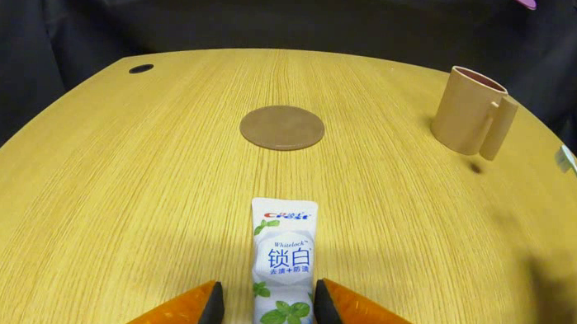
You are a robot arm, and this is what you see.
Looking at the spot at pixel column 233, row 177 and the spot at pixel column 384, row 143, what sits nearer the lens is the spot at pixel column 233, row 177.
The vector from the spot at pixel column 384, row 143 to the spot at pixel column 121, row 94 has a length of 37 cm.
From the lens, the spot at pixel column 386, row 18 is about 47 cm away.
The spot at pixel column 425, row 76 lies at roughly 49 cm from the camera.
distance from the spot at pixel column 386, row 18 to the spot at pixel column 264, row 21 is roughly 27 cm
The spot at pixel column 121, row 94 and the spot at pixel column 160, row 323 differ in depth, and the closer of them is the spot at pixel column 160, row 323.
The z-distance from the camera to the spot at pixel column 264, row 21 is 49 cm.
